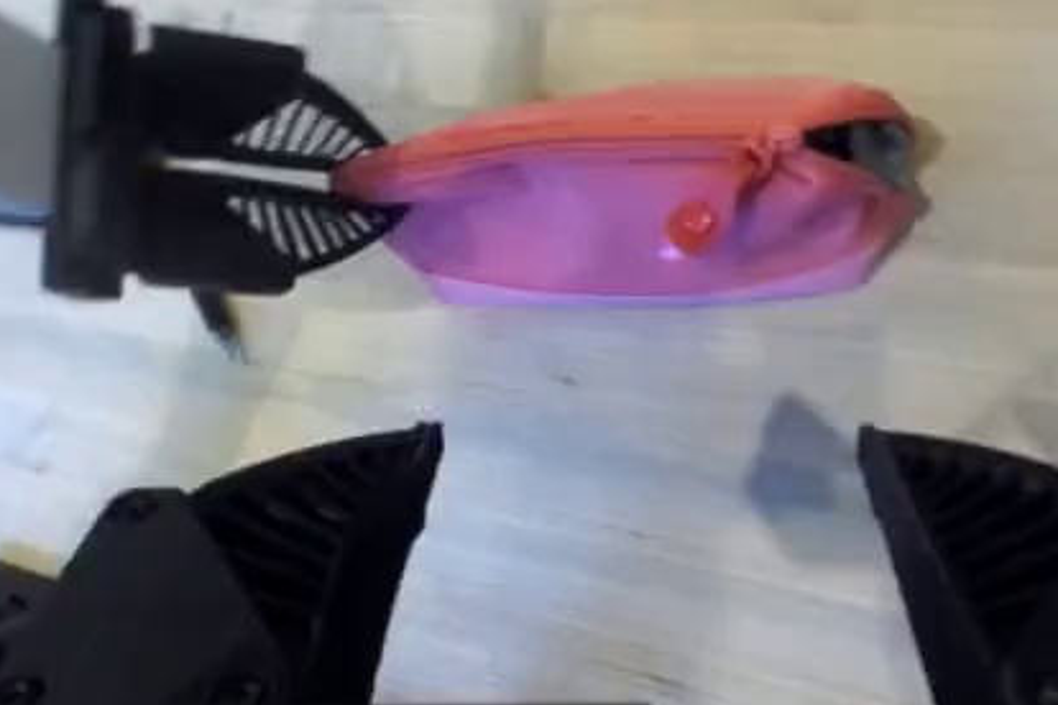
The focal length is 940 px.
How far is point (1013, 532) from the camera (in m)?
0.14
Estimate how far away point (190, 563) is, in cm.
12.9
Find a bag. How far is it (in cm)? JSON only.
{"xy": [675, 192], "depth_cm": 32.1}
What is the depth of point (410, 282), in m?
0.46
